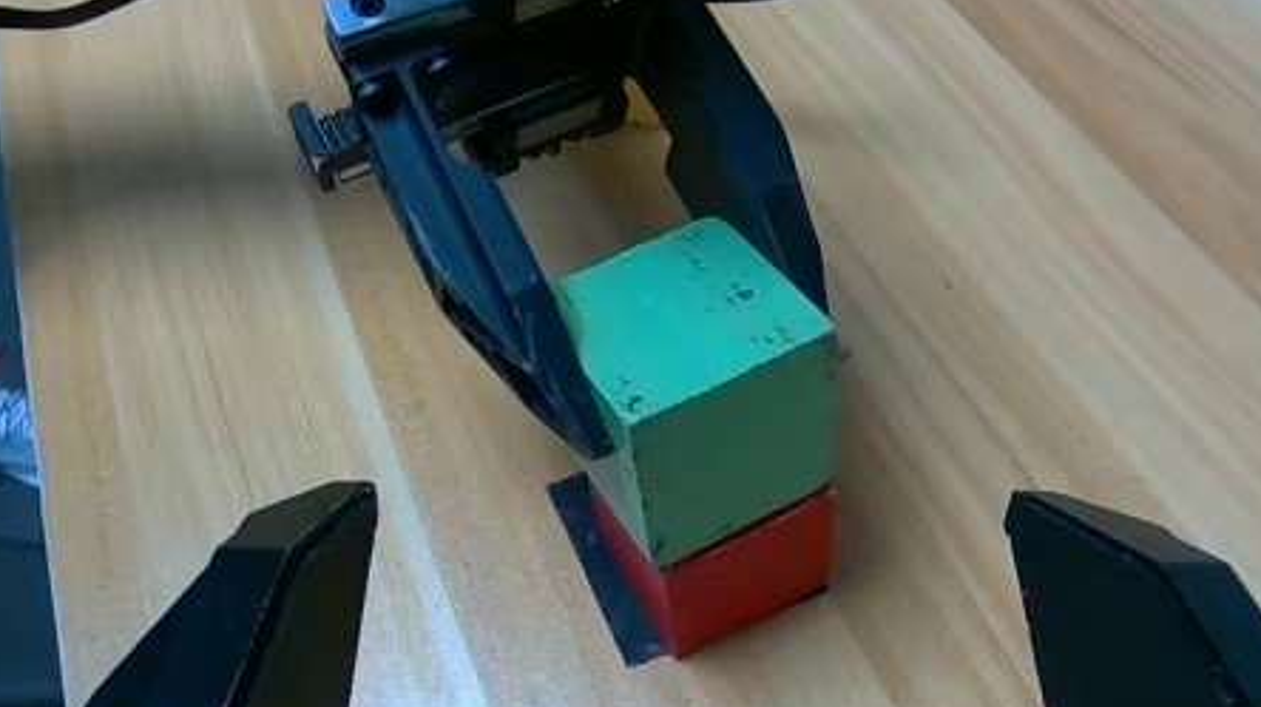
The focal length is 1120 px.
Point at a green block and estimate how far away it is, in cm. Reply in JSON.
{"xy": [705, 350], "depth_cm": 19.1}
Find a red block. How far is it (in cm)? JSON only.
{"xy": [756, 572], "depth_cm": 23.4}
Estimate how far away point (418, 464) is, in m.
0.287
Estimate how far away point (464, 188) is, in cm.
19.9
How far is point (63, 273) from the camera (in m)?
0.343
